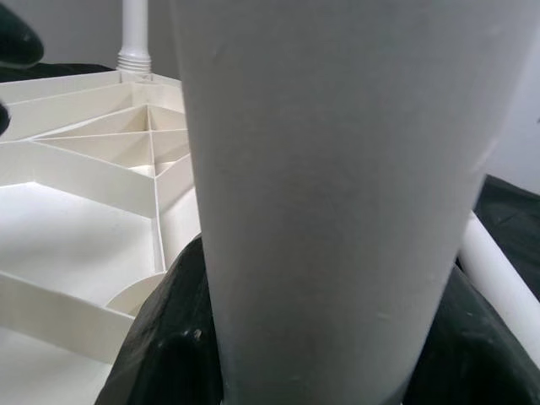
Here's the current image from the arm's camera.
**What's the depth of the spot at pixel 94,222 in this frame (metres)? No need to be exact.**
0.27

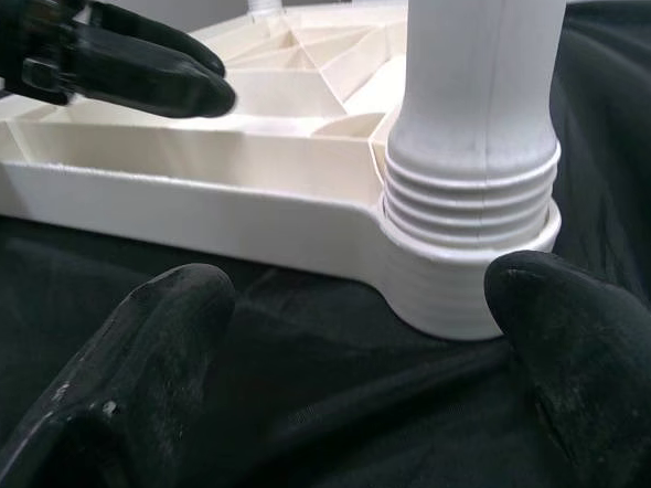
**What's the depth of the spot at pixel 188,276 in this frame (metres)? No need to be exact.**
0.09

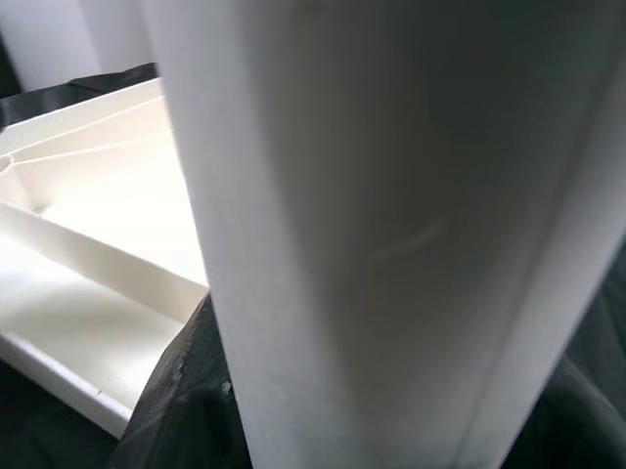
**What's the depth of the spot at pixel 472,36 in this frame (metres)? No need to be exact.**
0.04

